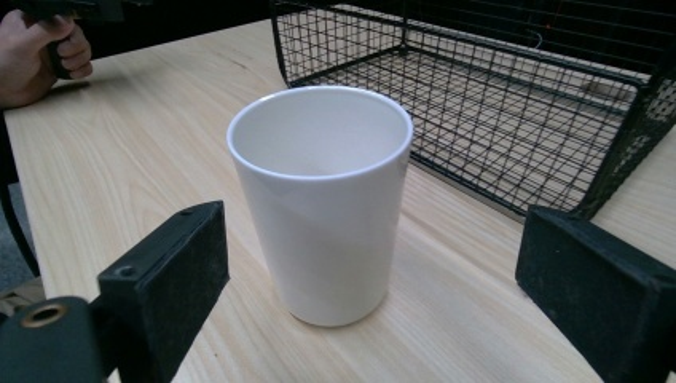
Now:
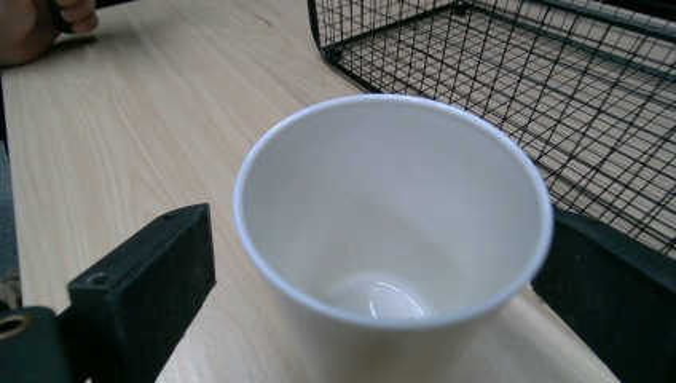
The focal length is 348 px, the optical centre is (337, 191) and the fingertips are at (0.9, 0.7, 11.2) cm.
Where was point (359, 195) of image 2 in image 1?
[315, 161]
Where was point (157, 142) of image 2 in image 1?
[150, 159]
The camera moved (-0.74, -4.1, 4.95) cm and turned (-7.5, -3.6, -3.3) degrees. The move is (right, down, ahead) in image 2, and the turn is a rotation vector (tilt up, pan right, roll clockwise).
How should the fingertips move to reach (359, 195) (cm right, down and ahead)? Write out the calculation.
Match in image 1: (315, 161)
Lens distortion: small
Without the rotation = (315, 161) rotated by (7.5, 3.6, 3.3) degrees = (340, 114)
Disparity in y = 114 - 195 = -81 px
Pixels from centre = 114 - 191 = -77 px
Depth = (focal length × move down - pixels from centre × move ahead) / disparity = (348 × (-4.1) - (-77) × 4.95) / (-81) = (-1426.8 - (-381.15)) / (-81) = -1045.65 / (-81) = 12.9 cm
Right of the camera = (x - centre x) × depth / focal length = (359 - 337) × 12.9 / 348 = 0.8 cm
Down from the camera = (y - centre y) × depth / focal length = (195 - 191) × 12.9 / 348 = 0.1 cm
From the fingertips = (right, down, depth) - fingertips = (0.8, 0.1, 12.9) - (0.9, 0.7, 11.2) = (-0.1, -0.6, 1.7) cm
Between the fingers? no
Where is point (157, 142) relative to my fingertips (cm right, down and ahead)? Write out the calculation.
Match in image 1: (150, 159)
Lens distortion: small
Without the rotation = (150, 159) rotated by (7.5, 3.6, 3.3) degrees = (177, 104)
Disparity in y = 104 - 142 = -38 px
Pixels from centre = 104 - 191 = -87 px
Depth = (focal length × move down - pixels from centre × move ahead) / disparity = (348 × (-4.1) - (-87) × 4.95) / (-38) = (-1426.8 - (-430.65)) / (-38) = -996.15 / (-38) = 26.2 cm
Right of the camera = (x - centre x) × depth / focal length = (157 - 337) × 26.2 / 348 = -13.6 cm
Down from the camera = (y - centre y) × depth / focal length = (142 - 191) × 26.2 / 348 = -3.7 cm
From the fingertips = (right, down, depth) - fingertips = (-13.6, -3.7, 26.2) - (0.9, 0.7, 11.2) = (-14.5, -4.4, 15.0) cm
Between the fingers? no
